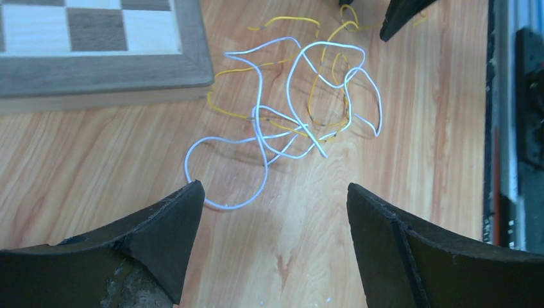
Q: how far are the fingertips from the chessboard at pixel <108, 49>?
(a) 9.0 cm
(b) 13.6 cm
b
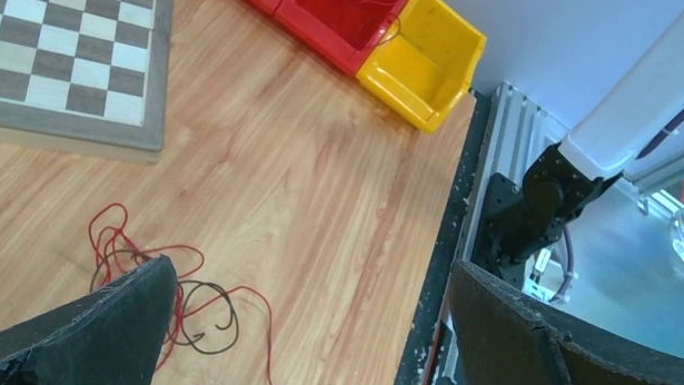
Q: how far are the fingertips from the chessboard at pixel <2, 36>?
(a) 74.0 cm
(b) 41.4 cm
b
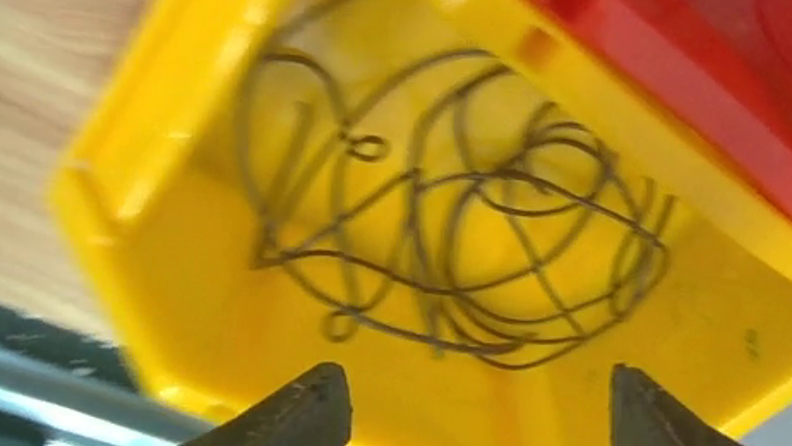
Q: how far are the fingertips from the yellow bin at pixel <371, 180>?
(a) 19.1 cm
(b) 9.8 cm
b
